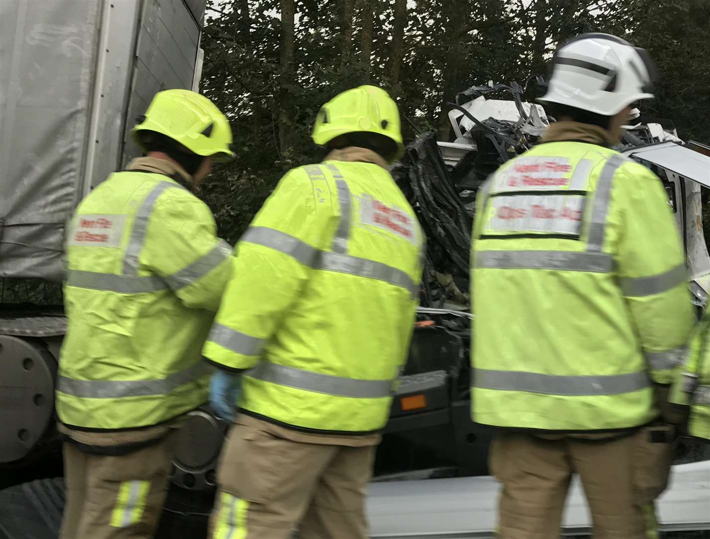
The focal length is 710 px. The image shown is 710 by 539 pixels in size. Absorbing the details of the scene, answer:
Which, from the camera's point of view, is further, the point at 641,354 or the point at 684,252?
the point at 684,252

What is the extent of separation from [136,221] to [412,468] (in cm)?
170

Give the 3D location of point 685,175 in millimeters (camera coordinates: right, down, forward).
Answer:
(1685, -480, 3605)

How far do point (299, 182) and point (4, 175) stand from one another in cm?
188

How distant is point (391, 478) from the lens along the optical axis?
3160mm

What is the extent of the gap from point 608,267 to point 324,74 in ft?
25.7

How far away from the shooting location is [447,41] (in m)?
11.7

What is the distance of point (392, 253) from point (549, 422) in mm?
644

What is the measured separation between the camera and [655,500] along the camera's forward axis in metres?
2.01

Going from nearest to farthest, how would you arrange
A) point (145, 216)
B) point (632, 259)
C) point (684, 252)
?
point (632, 259) → point (145, 216) → point (684, 252)

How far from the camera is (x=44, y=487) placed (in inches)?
132

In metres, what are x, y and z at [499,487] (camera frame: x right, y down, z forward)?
(0.58, 0.87, 2.83)

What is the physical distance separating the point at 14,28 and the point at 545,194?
8.20 feet

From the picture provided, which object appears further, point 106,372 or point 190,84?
point 190,84

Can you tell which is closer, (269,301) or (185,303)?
(269,301)

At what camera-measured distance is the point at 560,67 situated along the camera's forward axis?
6.73ft

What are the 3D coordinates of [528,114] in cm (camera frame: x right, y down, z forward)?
(132, -118, 538)

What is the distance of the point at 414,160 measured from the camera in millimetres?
4316

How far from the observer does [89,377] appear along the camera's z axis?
225cm

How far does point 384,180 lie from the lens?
219 centimetres

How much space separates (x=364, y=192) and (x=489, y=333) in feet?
1.77

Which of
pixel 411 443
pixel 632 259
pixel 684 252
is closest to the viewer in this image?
pixel 632 259

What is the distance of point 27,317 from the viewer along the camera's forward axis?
11.3ft
